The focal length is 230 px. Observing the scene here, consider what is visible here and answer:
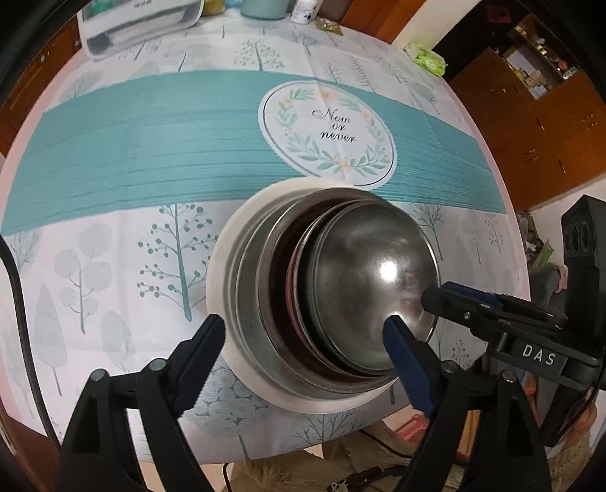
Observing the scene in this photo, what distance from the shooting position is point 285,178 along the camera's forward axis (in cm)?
23.5

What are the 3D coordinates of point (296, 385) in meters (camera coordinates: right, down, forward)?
(-0.004, 0.095, 0.154)

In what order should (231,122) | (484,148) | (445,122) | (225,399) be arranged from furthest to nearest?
(484,148), (445,122), (231,122), (225,399)

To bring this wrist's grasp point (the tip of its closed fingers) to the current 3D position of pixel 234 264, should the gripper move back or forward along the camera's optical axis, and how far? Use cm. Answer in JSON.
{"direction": "forward", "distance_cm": 5.1}

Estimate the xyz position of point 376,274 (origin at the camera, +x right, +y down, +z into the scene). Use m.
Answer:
(0.046, 0.011, 0.139)

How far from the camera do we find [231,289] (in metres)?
0.176

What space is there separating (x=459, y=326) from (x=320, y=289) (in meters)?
0.281

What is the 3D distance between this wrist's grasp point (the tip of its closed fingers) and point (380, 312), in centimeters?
5.0

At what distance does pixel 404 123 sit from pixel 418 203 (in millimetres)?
169

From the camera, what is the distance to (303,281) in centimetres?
12.2

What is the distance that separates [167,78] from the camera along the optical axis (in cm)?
21.7

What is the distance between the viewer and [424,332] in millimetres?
144

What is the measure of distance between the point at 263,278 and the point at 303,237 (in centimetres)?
3.3

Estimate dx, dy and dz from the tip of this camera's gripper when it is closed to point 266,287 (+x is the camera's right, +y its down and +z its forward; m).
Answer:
(-0.020, -0.017, 0.002)

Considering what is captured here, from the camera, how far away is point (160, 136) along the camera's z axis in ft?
0.655

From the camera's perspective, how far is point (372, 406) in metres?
0.207

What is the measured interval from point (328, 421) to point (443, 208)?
33.2 cm

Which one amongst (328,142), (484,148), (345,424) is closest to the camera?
(345,424)

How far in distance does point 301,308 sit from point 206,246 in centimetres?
11.7

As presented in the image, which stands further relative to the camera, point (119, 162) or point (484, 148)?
point (484, 148)

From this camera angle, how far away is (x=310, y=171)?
0.246 meters

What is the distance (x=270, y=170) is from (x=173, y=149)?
11.0cm

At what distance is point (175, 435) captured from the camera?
0.142 feet

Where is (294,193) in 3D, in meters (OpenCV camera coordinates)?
(-0.006, -0.059, 0.212)

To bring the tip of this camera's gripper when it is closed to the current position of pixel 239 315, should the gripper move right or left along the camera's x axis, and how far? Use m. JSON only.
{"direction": "left", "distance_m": 0.043}

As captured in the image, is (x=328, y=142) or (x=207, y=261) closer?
(x=207, y=261)

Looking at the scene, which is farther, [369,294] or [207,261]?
[207,261]
